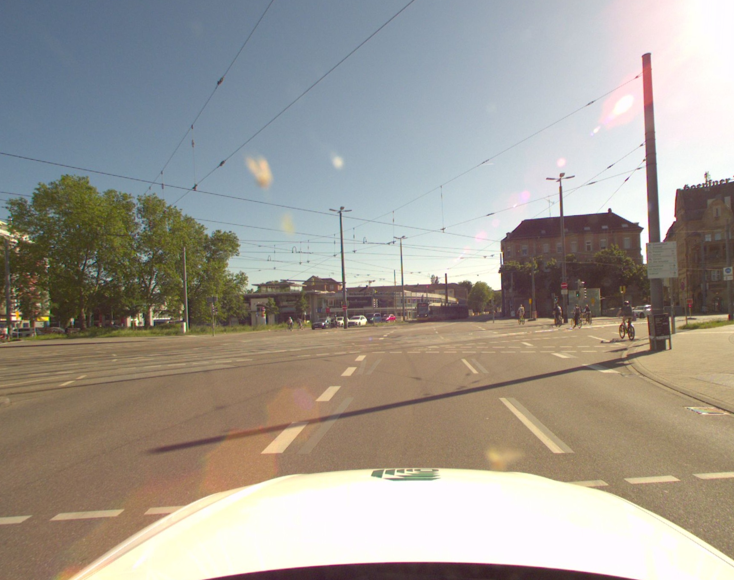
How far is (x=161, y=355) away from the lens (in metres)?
19.2

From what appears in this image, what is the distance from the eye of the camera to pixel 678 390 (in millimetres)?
7487

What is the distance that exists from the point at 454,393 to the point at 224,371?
712 cm

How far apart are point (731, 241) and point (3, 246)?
105m

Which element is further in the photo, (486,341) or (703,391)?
(486,341)

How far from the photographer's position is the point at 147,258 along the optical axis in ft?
219

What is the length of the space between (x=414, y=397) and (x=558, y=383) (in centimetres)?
341

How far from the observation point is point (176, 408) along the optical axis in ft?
24.6

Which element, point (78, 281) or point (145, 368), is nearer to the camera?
point (145, 368)

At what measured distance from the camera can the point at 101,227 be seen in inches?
1966

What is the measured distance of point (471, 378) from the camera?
9.64 meters

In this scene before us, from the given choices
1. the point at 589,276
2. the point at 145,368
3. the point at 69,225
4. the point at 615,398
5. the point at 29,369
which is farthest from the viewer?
the point at 589,276

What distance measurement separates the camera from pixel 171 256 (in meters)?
60.0

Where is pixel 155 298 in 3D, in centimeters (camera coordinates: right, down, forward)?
(-3355, 145, 6943)

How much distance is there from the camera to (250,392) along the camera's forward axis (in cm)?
882

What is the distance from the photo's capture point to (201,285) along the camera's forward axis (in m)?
66.2

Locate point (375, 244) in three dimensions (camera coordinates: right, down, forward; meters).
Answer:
(0.59, -2.51, 23.36)

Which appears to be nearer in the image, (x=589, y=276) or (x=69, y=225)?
(x=69, y=225)

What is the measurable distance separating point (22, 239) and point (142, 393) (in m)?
59.3

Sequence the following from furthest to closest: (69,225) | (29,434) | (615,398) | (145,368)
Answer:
(69,225), (145,368), (615,398), (29,434)

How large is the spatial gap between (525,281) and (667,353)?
60471 millimetres

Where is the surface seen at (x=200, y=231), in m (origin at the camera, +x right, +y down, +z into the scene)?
(-27.95, -9.67, 73.70)

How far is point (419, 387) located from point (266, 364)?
6.46m
